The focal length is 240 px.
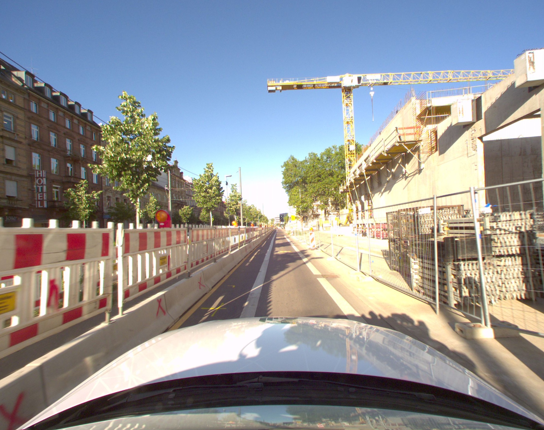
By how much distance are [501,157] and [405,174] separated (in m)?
6.11

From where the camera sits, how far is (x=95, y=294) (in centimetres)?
246

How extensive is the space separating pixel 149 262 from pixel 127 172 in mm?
5739

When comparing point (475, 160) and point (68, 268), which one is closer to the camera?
point (68, 268)

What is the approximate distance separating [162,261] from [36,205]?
119ft

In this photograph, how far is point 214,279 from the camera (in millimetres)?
6533

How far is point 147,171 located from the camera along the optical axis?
8.83 meters

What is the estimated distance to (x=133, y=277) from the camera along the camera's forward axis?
3109mm

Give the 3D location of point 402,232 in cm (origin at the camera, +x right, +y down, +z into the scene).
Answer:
(379, 50, 684)

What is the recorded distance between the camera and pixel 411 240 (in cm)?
502

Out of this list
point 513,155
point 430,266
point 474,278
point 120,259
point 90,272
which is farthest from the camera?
point 513,155

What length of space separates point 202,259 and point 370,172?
83.3 feet

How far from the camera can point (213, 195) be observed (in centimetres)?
1847

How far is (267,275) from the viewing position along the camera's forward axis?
7.61 m

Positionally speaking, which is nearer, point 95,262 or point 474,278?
point 95,262

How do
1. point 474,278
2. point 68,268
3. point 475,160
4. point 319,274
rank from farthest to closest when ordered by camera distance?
point 475,160 → point 319,274 → point 474,278 → point 68,268

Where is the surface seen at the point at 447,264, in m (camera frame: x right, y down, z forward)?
(3.16, 0.88, 4.19)

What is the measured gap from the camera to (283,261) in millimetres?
10564

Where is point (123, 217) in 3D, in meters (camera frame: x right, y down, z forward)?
(-24.03, 0.47, 38.81)

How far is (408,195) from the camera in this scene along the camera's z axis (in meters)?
20.1

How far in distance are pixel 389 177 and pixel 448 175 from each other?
32.1ft

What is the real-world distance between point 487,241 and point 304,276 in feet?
14.8

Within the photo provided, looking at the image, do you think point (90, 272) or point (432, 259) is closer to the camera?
point (90, 272)
